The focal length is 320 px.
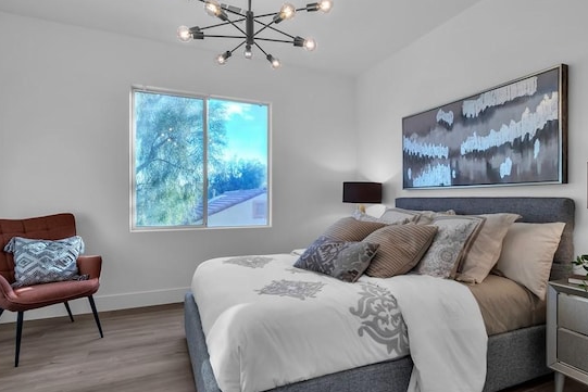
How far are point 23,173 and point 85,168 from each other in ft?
1.57

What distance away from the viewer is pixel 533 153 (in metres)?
2.27

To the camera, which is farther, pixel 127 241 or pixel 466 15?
pixel 127 241

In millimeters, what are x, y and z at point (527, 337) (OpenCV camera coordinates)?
(1357, 821, 1794)

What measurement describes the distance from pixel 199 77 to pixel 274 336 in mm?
3219

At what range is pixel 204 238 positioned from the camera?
3.71 m

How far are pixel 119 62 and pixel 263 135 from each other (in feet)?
5.48

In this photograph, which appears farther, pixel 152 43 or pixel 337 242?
pixel 152 43

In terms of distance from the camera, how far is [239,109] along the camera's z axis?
4.00m

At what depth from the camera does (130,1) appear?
9.32 ft

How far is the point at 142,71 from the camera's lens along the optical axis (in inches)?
138

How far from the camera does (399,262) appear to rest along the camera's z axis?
1960 mm

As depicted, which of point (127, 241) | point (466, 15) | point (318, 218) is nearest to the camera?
point (466, 15)

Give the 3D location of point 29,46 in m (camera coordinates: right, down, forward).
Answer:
(-2.43, -1.38, 3.13)

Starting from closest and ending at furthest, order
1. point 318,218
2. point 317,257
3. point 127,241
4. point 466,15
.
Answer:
point 317,257 → point 466,15 → point 127,241 → point 318,218

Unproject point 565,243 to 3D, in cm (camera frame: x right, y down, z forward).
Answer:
(179, 32, 204)

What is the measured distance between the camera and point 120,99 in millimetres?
3416

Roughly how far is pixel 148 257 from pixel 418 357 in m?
2.94

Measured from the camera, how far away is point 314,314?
1414 mm

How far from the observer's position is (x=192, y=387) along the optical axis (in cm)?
196

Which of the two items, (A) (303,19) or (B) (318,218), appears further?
(B) (318,218)

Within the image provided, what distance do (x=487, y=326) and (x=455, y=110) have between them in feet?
6.36

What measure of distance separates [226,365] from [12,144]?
10.3 feet
